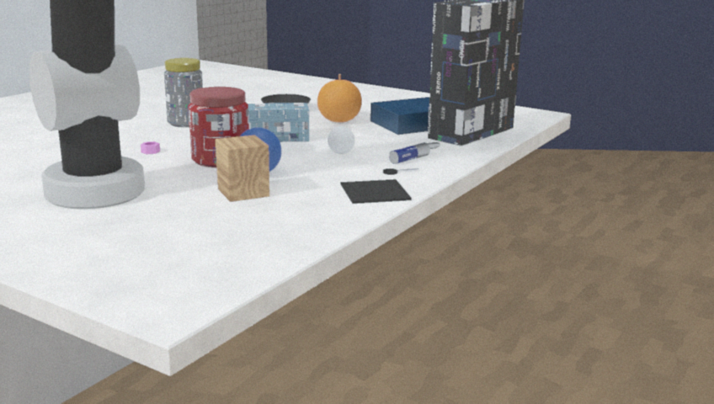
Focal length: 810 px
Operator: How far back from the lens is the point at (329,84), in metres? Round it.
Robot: 1.4m
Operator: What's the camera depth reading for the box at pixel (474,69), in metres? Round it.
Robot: 1.3m
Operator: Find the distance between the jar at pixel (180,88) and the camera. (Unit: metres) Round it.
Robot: 1.4m
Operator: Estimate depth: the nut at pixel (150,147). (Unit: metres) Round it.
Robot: 1.2m
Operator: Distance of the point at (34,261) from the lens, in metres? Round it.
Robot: 0.9m
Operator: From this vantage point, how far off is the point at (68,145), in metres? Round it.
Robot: 1.0m
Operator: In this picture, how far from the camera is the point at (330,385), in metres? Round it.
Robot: 1.9m
